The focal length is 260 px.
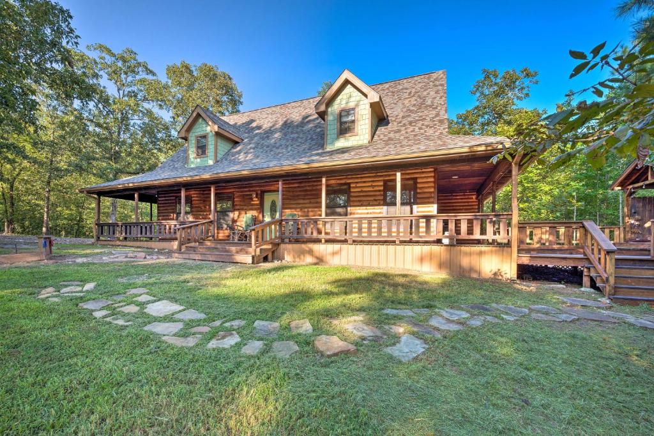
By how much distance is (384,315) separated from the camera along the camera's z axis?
11.9 feet

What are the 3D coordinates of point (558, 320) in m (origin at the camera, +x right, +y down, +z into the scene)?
(3.31, 1.46, 3.74)

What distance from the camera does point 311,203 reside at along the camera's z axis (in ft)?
36.0

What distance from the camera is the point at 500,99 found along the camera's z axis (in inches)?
800

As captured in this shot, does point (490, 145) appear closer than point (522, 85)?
Yes

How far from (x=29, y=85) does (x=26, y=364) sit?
35.2ft

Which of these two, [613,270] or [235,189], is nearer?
[613,270]

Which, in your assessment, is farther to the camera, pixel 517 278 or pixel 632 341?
pixel 517 278

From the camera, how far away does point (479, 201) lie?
42.2 feet

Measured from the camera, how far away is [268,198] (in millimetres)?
11992

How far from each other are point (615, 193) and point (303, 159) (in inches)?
958

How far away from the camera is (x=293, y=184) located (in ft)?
36.8

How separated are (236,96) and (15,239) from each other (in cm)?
1839

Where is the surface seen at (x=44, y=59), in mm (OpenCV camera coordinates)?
(-9067, -5082, 8391)

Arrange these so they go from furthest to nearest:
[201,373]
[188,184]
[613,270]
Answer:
[188,184] > [613,270] > [201,373]

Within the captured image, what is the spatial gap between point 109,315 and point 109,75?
23569 mm

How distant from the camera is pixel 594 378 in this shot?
2316mm

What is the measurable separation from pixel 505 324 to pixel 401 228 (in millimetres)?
4472

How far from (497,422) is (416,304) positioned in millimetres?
2449

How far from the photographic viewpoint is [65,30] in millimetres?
8672

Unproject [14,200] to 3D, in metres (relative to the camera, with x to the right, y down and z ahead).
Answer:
(-26.45, -1.46, 22.12)

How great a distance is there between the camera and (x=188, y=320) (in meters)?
3.35

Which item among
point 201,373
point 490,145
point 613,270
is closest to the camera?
point 201,373
